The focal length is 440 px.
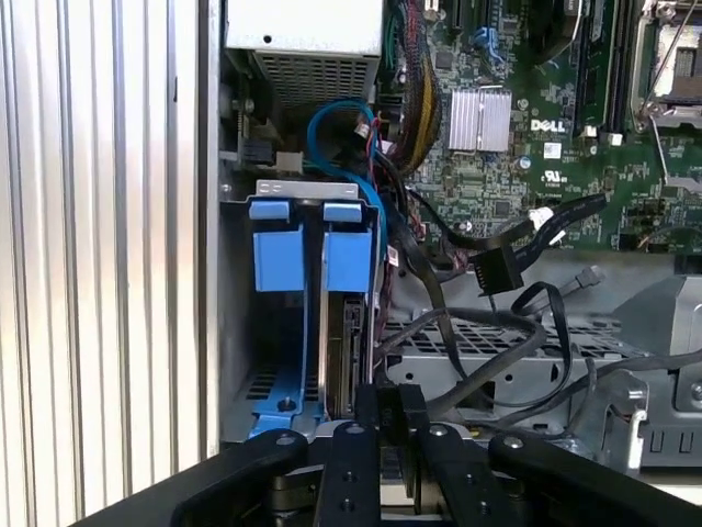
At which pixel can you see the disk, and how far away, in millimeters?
(351, 356), 202 millimeters

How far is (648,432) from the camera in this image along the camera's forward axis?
0.878ft

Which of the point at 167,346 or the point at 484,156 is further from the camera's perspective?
the point at 167,346

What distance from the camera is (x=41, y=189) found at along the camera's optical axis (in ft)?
1.09

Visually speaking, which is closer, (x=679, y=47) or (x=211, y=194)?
(x=211, y=194)

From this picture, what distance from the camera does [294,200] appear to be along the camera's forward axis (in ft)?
0.63

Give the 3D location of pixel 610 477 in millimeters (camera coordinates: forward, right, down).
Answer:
(89, 54, 43)

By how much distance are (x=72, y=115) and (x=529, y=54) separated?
13.57 inches

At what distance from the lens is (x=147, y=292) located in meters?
0.35

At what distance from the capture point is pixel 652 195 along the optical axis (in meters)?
0.33

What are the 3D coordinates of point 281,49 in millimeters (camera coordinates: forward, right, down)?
(172, -28, -87)

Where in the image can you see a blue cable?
(330, 122)

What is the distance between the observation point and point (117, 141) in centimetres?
33.1

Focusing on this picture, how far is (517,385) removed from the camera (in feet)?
0.85

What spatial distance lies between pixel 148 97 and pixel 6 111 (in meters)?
0.11

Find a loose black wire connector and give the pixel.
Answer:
[494, 269]

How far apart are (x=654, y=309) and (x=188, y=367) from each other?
34.3cm

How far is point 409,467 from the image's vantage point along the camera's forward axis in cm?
11.9

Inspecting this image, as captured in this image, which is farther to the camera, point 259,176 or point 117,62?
point 117,62

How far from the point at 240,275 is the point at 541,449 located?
0.543ft
